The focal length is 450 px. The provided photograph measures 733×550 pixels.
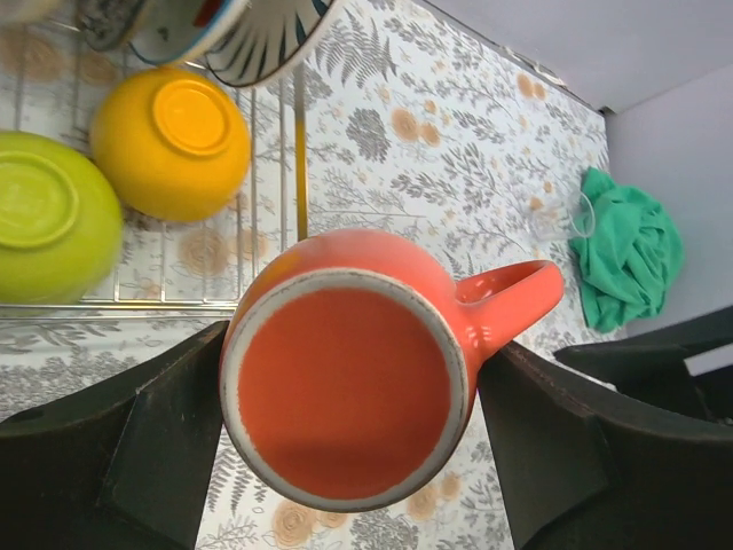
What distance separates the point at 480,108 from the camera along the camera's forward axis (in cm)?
61.8

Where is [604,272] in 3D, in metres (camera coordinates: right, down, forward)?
(0.369, -0.011, 0.667)

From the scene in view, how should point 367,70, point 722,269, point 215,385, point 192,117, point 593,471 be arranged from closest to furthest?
point 593,471 → point 215,385 → point 192,117 → point 367,70 → point 722,269

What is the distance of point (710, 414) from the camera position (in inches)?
11.20

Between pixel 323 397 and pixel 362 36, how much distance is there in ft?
1.654

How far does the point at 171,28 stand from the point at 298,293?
279 millimetres

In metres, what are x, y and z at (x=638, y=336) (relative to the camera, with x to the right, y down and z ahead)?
(0.186, 0.038, 0.295)

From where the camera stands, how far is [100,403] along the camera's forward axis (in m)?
0.081

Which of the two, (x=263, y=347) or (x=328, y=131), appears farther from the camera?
(x=328, y=131)

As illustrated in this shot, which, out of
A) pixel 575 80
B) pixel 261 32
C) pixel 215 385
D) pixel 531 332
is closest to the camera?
pixel 215 385

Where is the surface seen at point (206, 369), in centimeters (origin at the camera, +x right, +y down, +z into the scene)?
(-4.1, 2.4, 12.1)

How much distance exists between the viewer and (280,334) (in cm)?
10.2

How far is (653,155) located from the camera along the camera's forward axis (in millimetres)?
814

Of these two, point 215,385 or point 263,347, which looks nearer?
point 263,347

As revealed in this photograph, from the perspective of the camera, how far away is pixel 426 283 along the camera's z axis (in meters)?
0.106

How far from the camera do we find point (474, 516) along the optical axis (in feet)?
1.635

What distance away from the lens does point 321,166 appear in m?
0.447

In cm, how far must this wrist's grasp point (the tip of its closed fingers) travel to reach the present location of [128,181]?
22.2

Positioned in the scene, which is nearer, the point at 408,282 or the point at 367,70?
the point at 408,282

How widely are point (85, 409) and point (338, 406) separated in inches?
2.03

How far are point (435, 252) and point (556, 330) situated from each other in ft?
0.823

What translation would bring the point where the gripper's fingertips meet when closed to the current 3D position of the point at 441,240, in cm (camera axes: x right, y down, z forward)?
(10.0, -6.4, 38.2)

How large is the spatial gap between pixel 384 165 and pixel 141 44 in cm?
26.1

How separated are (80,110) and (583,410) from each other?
1.246 ft

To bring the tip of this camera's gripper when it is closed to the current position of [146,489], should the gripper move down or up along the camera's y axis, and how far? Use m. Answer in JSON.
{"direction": "down", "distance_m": 0.024}

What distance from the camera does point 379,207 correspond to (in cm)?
48.4

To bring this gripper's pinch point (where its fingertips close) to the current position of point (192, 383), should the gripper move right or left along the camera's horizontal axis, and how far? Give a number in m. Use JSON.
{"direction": "left", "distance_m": 0.040}
